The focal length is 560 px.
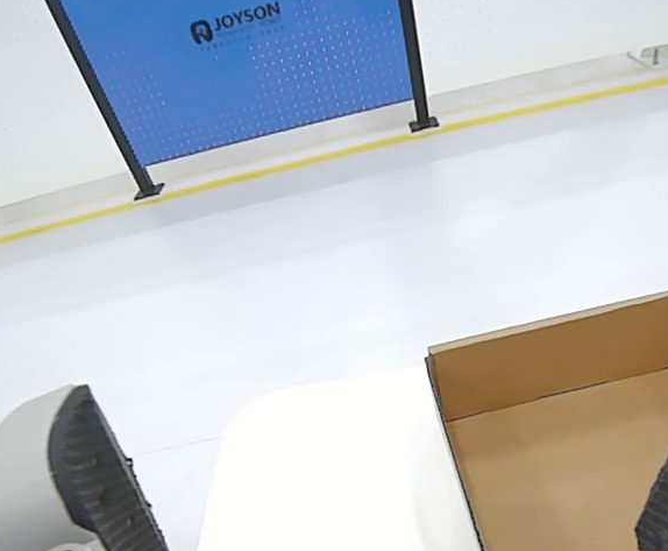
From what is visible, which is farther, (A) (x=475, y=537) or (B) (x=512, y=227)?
(B) (x=512, y=227)

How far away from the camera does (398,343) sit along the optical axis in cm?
164.0

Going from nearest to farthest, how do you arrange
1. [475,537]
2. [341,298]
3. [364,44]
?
[475,537] < [341,298] < [364,44]

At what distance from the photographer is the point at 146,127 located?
300.2cm

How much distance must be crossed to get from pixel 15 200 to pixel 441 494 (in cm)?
331.3

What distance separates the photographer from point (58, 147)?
3018mm

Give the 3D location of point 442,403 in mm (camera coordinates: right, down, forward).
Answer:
(75, 87, 377)

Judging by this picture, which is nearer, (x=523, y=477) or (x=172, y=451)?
(x=523, y=477)

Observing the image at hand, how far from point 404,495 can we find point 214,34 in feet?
9.186

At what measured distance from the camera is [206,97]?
9.658ft

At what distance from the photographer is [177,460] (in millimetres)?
1469

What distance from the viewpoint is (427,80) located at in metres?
2.903

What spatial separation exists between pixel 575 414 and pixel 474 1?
8.918ft

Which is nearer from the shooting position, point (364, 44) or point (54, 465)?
point (54, 465)

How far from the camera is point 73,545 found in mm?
83

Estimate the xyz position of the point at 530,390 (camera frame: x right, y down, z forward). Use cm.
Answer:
(13.9, 7.9, 38.0)

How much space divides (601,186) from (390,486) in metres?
2.015

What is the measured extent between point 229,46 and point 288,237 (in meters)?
1.036

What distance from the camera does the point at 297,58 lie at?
9.414ft

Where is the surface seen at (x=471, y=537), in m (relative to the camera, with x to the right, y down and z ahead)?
(0.082, 0.155, 0.307)

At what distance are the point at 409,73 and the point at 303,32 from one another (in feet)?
1.704

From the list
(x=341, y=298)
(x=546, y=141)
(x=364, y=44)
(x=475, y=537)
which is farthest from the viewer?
(x=364, y=44)

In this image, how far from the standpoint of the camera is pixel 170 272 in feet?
7.741
